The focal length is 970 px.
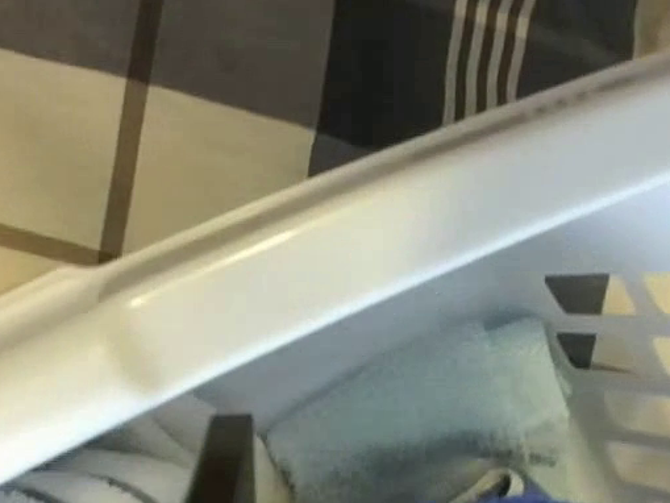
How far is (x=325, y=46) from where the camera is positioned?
443mm

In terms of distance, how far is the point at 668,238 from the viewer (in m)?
0.338

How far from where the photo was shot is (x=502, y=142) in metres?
0.183

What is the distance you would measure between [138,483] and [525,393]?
0.174 metres

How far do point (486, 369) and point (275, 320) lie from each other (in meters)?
0.258

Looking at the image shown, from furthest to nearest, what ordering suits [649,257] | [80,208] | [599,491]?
[599,491] > [80,208] > [649,257]

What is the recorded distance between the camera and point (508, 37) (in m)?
0.466

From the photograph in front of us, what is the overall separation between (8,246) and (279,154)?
123 millimetres

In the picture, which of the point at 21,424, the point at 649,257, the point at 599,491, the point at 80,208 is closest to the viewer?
the point at 21,424

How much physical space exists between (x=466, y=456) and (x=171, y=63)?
21.3cm

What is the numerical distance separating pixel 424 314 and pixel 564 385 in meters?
0.076

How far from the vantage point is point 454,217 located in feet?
0.588

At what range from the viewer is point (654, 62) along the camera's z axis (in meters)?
0.204

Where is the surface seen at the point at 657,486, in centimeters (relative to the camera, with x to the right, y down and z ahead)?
(15.7, 11.5, 46.2)

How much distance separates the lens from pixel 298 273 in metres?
0.171

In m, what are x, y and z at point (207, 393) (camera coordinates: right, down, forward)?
(-0.054, 0.061, 0.409)

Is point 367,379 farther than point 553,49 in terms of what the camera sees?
No

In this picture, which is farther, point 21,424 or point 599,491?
point 599,491

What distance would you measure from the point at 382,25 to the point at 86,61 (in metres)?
0.133

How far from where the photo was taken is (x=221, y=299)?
16.8 centimetres

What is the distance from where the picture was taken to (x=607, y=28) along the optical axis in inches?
18.83

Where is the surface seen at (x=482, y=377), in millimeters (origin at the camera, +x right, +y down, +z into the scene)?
(63, 54, 412)

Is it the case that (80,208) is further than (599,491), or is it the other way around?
(599,491)
